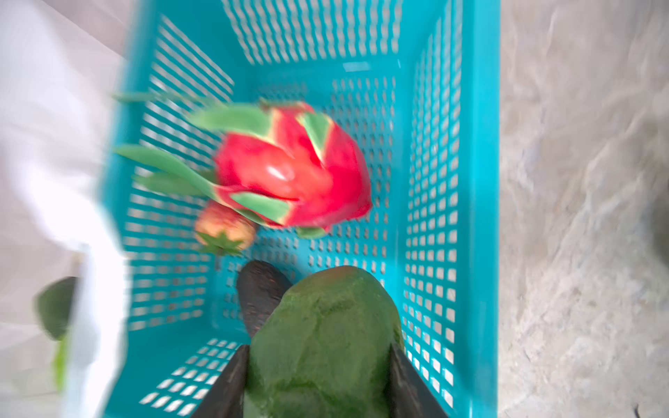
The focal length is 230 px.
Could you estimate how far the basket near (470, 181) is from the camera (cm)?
around 12.7 centimeters
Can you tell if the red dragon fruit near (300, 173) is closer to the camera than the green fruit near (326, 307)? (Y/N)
N
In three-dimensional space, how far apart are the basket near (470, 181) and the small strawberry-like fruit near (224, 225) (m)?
around 0.194 meters
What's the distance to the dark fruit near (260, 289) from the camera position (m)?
around 0.201 meters
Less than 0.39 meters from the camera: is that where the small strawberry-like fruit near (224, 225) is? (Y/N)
Y
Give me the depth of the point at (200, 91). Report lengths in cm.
around 23.6 centimeters
